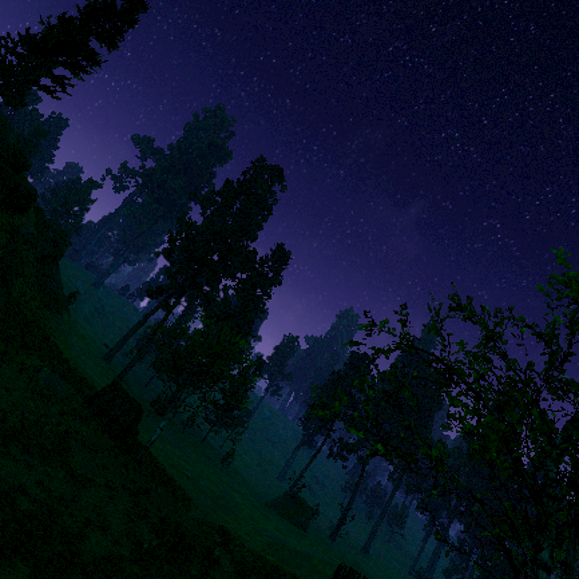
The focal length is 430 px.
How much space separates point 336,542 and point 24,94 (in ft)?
275

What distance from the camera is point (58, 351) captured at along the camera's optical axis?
3424cm

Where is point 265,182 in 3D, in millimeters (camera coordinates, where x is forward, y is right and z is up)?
(72600, -4116, 18764)

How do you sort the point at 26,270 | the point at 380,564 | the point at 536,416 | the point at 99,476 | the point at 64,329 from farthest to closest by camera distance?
the point at 380,564 → the point at 64,329 → the point at 26,270 → the point at 99,476 → the point at 536,416

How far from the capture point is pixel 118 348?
66.1 meters

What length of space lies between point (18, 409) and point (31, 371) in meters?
3.08

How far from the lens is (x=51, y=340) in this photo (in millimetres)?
34019

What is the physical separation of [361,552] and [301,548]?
43659 mm

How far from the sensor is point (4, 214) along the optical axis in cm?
2786

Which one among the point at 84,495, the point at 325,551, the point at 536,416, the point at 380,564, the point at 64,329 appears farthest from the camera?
the point at 380,564

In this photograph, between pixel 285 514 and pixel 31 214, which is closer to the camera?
pixel 31 214

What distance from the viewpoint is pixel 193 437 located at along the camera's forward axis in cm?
7065

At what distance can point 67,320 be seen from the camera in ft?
137

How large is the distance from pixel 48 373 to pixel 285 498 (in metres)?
52.0

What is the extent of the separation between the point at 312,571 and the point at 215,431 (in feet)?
146

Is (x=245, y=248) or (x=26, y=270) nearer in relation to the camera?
(x=26, y=270)

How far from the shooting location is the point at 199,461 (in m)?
57.2

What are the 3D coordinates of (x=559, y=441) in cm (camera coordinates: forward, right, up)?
(1324, 824, -457)

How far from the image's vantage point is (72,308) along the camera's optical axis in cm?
7798

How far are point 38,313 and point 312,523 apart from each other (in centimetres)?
6358

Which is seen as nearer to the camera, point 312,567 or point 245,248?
point 312,567

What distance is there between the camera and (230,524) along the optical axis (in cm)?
3861

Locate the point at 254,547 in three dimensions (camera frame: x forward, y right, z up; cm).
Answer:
(3628, -269, -2025)
